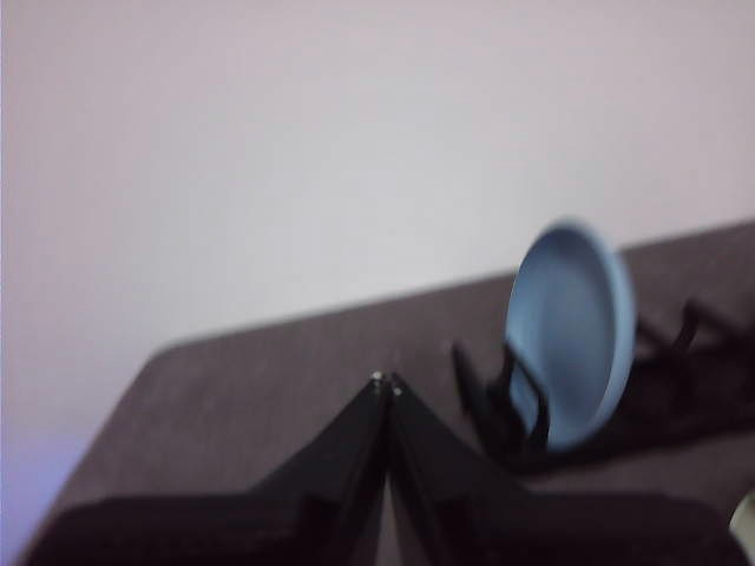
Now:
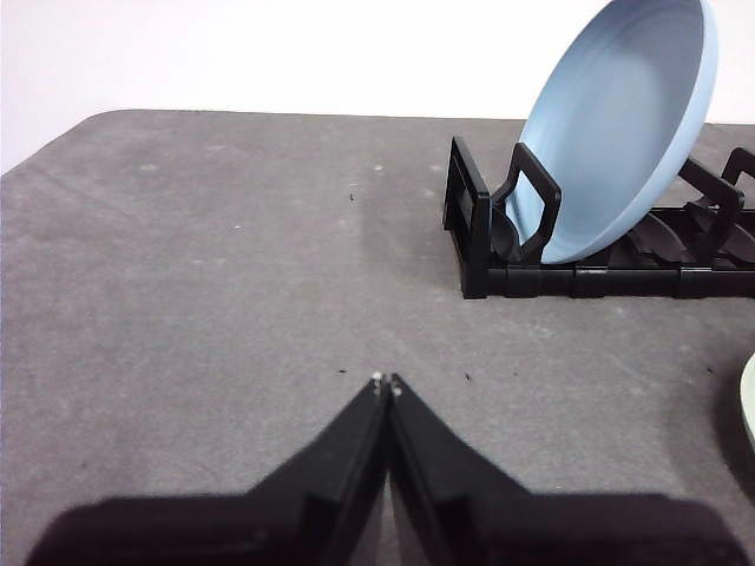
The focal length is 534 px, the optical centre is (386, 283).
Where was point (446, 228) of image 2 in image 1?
[465, 414]
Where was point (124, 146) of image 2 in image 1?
[185, 386]
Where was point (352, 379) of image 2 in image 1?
out of view
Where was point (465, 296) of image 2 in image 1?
hidden
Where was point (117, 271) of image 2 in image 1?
hidden
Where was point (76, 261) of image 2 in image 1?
hidden
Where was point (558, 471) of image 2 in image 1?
out of view
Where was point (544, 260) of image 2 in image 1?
[552, 445]
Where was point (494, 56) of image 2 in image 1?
[472, 228]
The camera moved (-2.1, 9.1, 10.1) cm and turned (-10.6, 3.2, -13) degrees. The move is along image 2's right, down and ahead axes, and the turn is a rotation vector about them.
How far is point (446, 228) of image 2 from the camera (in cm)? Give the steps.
In image 1: (465, 414)
Lens distortion: small
Corrected for the turn = (465, 414) rotated by (10.6, -3.2, 13) degrees = (414, 324)
Disparity in y = 324 - 228 = 96 px
Pixels from centre = 324 - 283 = 41 px
Depth = (focal length * move down - pixels from centre * move ahead) / disparity = (534 * 9.1 - 41 * 10.1) / 96 = (4859.4 - 414.1) / 96 = 4445.3 / 96 = 46.3 cm
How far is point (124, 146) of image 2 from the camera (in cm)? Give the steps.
In image 1: (185, 386)
Lens distortion: small
Corrected for the turn = (185, 386) rotated by (10.6, -3.2, 13) degrees = (145, 236)
Disparity in y = 236 - 146 = 90 px
Pixels from centre = 236 - 283 = -47 px
Depth = (focal length * move down - pixels from centre * move ahead) / disparity = (534 * 9.1 - (-47) * 10.1) / 90 = (4859.4 - (-474.7)) / 90 = 5334.1 / 90 = 59.3 cm
